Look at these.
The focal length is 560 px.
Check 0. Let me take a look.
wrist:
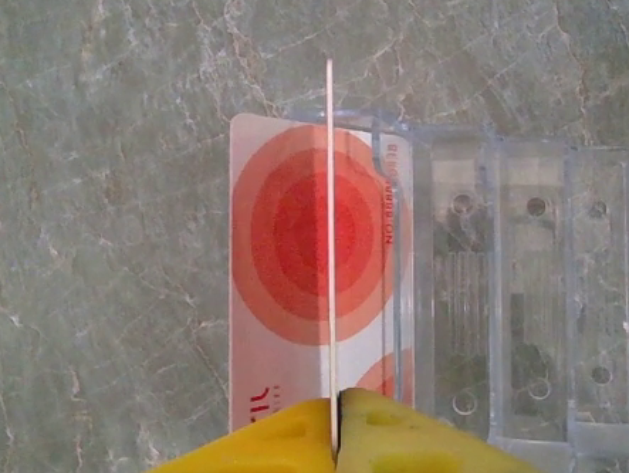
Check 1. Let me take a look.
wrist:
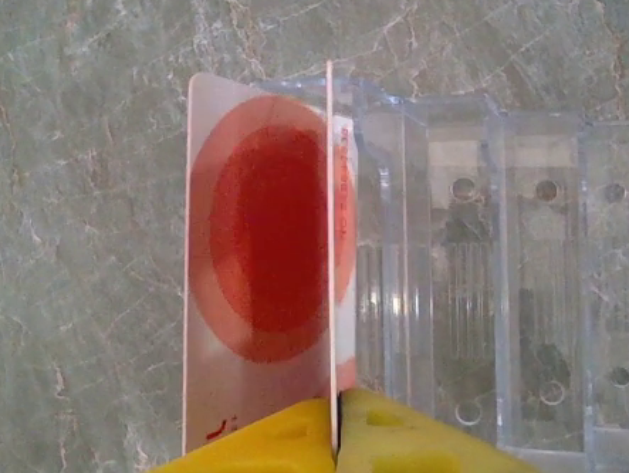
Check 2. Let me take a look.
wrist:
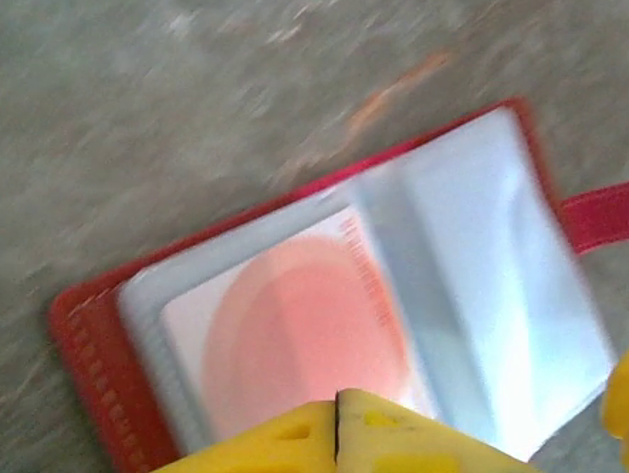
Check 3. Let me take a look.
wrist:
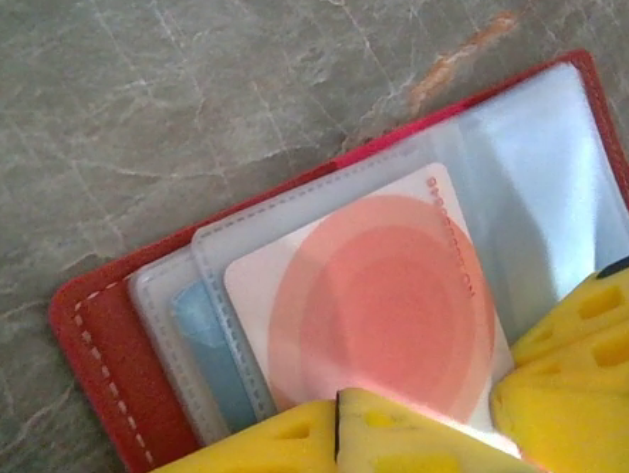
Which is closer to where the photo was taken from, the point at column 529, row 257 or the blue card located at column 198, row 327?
blue card located at column 198, row 327
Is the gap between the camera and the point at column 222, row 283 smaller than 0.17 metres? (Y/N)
Y.
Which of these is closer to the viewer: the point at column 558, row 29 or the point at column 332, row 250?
point at column 332, row 250
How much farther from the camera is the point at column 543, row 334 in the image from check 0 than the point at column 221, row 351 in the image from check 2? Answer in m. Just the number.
0.096
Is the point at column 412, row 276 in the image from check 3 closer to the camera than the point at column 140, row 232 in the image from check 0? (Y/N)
Y.
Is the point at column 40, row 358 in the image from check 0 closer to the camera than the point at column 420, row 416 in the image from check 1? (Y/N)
N.
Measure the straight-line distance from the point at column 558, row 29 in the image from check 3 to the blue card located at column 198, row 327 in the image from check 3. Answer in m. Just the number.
0.145
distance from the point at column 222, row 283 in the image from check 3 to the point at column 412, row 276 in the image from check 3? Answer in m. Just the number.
0.038
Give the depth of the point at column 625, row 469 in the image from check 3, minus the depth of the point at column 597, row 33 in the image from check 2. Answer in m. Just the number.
-0.141
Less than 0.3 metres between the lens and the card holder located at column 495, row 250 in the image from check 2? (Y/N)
Y.
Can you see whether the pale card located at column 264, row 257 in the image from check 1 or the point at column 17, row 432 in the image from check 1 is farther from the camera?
point at column 17, row 432 in the image from check 1
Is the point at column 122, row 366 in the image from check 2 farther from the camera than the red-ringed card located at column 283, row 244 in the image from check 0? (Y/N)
N.
